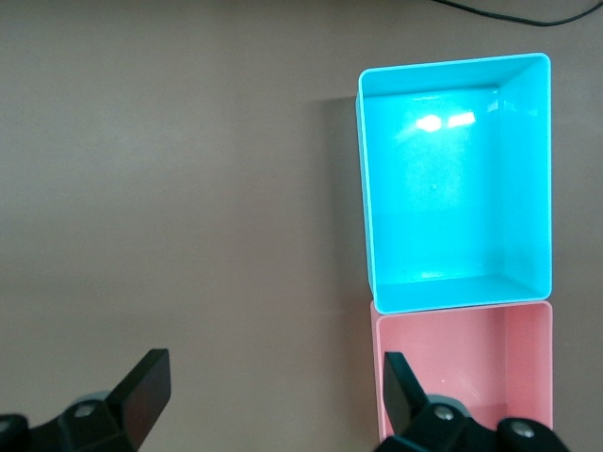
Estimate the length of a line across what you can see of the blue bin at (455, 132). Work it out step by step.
Real span: about 32.3 cm
Edges: (451, 62), (469, 305)
Span in pixels = sqrt((469 - 451)^2 + (305 - 62)^2) = 244 px
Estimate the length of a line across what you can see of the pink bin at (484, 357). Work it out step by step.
Real span: about 24.8 cm
Edges: (375, 371), (551, 369)
Span in pixels = sqrt((551 - 375)^2 + (371 - 369)^2) = 176 px
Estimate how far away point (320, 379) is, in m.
0.610
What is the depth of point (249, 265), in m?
0.586
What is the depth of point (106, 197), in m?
0.573
